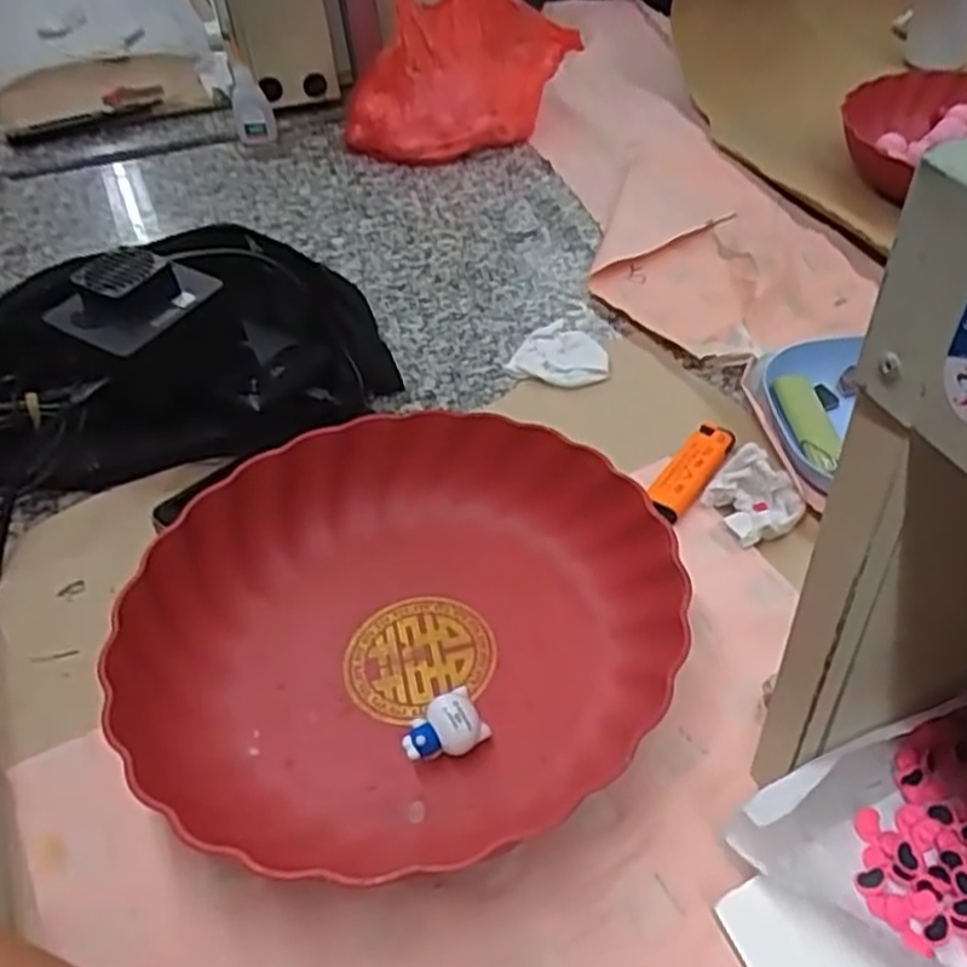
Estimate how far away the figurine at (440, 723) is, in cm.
37.5
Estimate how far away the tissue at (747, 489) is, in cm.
48.2
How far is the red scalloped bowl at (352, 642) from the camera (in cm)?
41.4
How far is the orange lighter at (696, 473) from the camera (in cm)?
50.2
